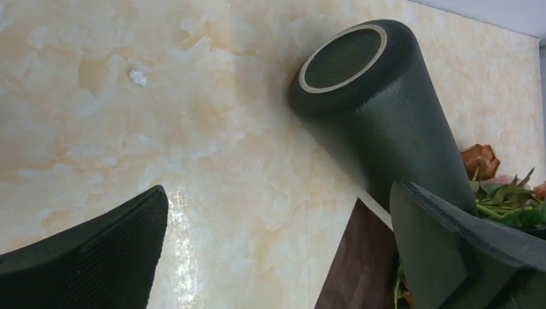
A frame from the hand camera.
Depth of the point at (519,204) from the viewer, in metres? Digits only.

0.405

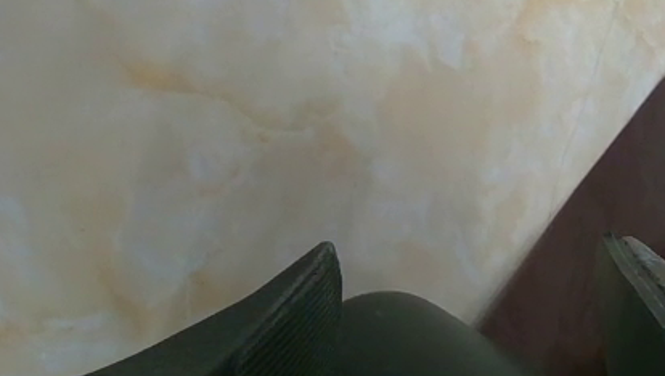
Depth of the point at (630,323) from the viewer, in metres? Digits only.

0.110

